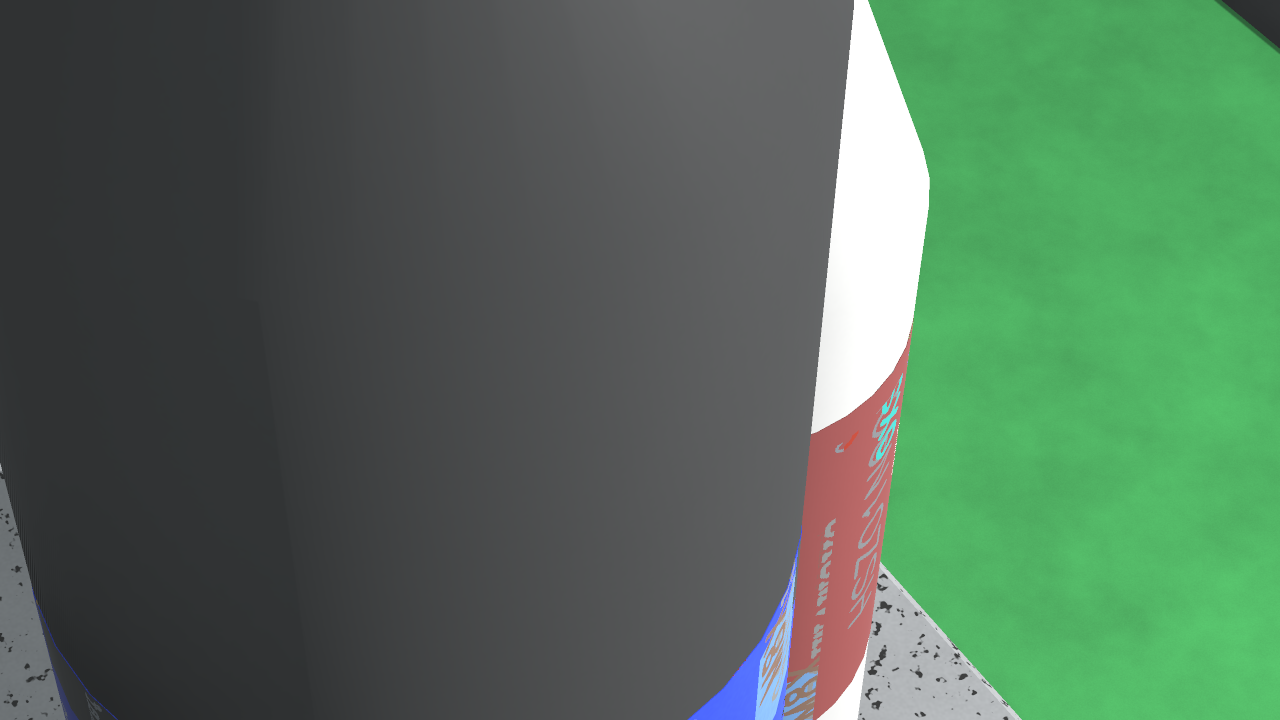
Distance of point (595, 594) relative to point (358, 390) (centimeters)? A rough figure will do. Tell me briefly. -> Close to 4 cm.
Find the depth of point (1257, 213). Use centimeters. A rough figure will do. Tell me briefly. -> It's 168 cm away.
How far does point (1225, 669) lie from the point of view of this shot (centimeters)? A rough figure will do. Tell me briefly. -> Depth: 144 cm.
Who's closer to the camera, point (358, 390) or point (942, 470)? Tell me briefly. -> Point (358, 390) is nearer the lens.
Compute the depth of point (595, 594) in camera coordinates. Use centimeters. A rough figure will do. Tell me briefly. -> Point (595, 594) sits about 25 cm away.
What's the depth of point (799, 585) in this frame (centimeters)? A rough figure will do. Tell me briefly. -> Approximately 39 cm.
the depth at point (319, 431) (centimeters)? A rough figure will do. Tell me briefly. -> Looks like 23 cm.
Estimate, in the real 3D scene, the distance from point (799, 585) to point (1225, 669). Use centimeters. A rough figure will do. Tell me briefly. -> Around 111 cm, point to point.
